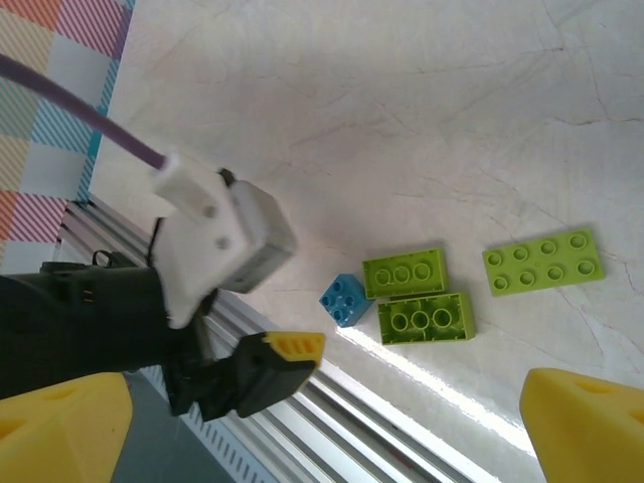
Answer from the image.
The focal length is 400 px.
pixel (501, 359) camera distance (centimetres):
26.5
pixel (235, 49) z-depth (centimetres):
45.7
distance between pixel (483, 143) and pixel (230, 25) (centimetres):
34.3
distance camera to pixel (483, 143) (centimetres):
28.3
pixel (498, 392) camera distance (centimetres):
26.4
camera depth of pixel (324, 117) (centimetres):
37.1
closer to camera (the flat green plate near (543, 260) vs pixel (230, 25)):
flat green plate near (543, 260)
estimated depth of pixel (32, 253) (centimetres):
69.6
